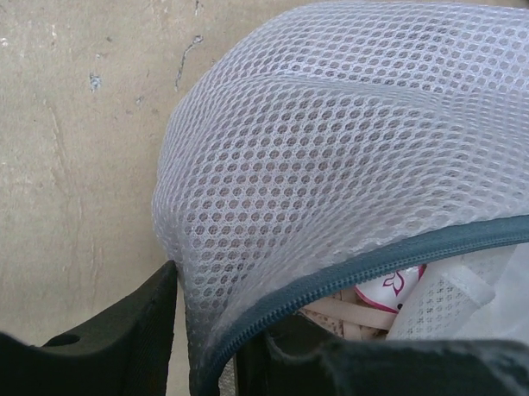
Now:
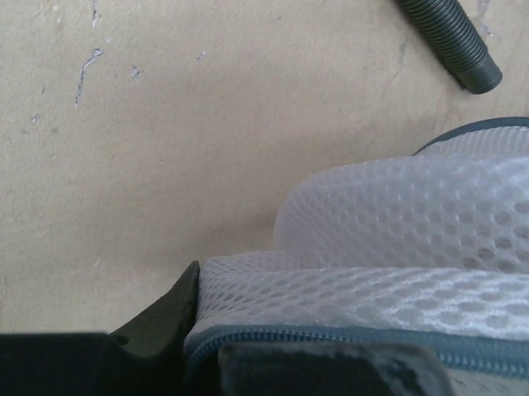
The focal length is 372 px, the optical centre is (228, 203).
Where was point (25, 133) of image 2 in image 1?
[129, 113]
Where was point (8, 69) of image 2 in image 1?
[119, 55]
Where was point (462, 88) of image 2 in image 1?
out of view
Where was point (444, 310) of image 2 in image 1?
moved
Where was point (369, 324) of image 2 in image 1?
moved
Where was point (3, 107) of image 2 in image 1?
[112, 89]
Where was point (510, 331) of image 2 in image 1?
moved
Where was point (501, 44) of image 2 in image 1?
out of view
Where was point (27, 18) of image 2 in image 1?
[138, 10]
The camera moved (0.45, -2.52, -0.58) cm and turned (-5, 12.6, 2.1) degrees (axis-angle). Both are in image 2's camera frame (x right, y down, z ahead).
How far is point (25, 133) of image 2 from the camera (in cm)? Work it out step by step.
Match in image 1: (129, 113)
Lens distortion: small
With the camera's turn undone = (129, 113) rotated by (5, -12.6, -2.1) degrees = (26, 73)
Parallax in y = 73 - 133 = -60 px
Pixels from centre = 73 - 203 = -130 px
Depth = (focal length * move down - pixels from centre * move ahead) / parallax = (372 * (-2.52) - (-130) * (-0.58)) / (-60) = (-937.44 - 75.4) / (-60) = -1012.84 / (-60) = 16.9 cm
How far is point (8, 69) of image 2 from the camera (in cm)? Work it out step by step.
Match in image 1: (119, 55)
Lens distortion: small
With the camera's turn undone = (119, 55) rotated by (5, -12.6, -2.1) degrees = (8, 5)
Parallax in y = 5 - 69 = -64 px
Pixels from centre = 5 - 203 = -198 px
Depth = (focal length * move down - pixels from centre * move ahead) / parallax = (372 * (-2.52) - (-198) * (-0.58)) / (-64) = (-937.44 - 114.84) / (-64) = -1052.28 / (-64) = 16.4 cm
